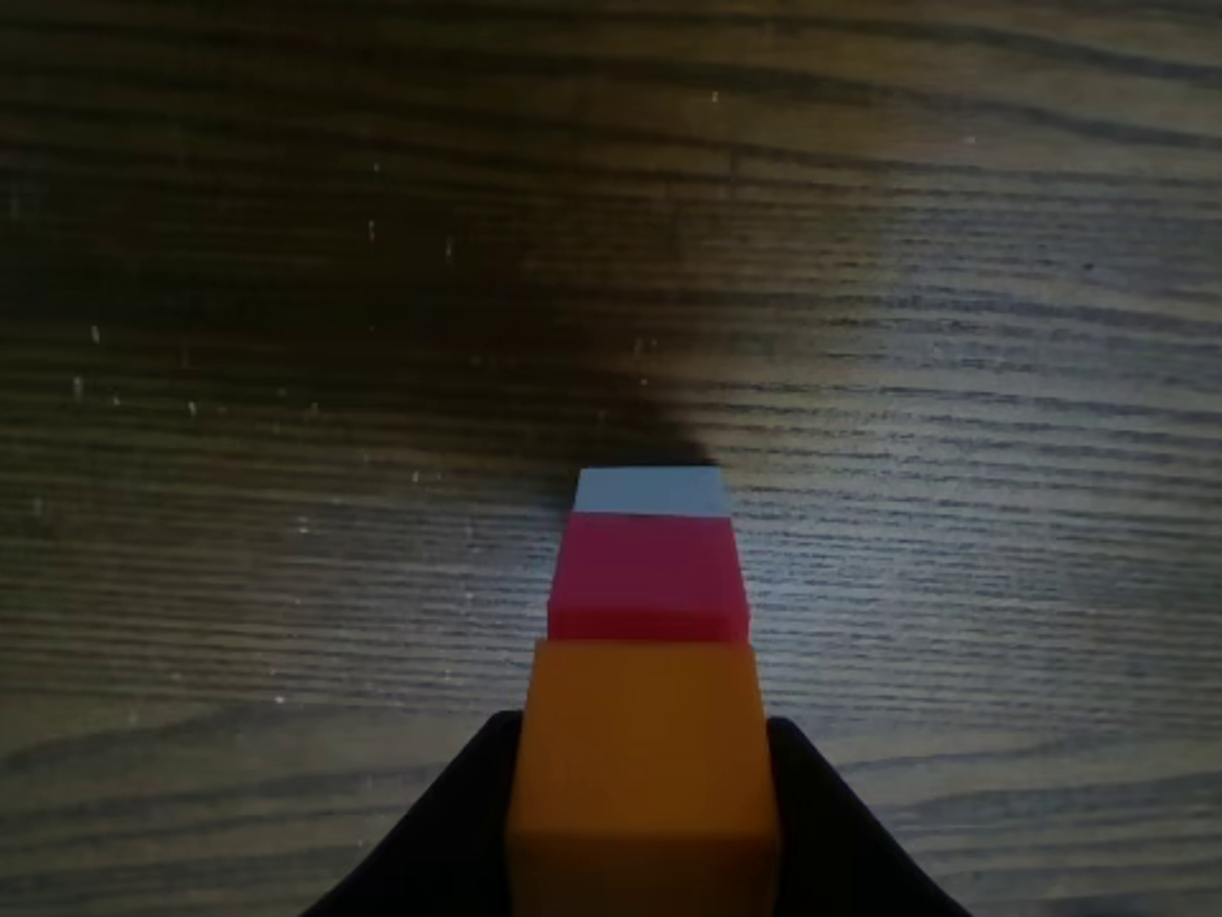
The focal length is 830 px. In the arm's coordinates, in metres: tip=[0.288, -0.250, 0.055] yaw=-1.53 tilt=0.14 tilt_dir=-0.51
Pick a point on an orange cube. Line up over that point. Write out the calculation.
Orange cube: at (640, 811)
Where the gripper would land: (633, 766)
Offset right in the image ≈ 0.001 m
Offset up in the image ≈ 0.008 m (measured parallel to the ground, though from here the point appears below the landing spot)
Image right, in the arm's axes = (cos(yaw), sin(yaw)) = (cos(-1.53), sin(-1.53)) = (0.041, -0.999)
Image up, in the arm's axes = (-sin(yaw), cos(yaw)) = (0.999, 0.041)
Move = offset right * image right + offset up * image up = 0.001 * (0.041, -0.999) + 0.008 * (0.999, 0.041) = (0.008, -0.001) m
New position = tip + move = (0.288, -0.250) + (0.008, -0.001) = (0.296, -0.251) m
Distance to move = sqrt(0.008^2 + (-0.001)^2) = 0.008 m
Lined up before the move (within 0.02 m)? 0.008 < 0.02, so yes
